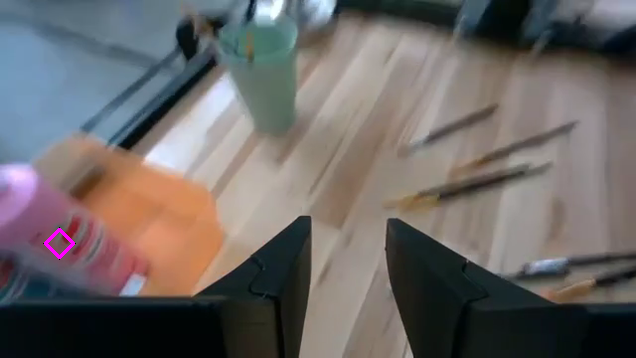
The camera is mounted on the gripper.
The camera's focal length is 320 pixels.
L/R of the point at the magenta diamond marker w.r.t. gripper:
left
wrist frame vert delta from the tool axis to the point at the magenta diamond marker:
down: 51 millimetres
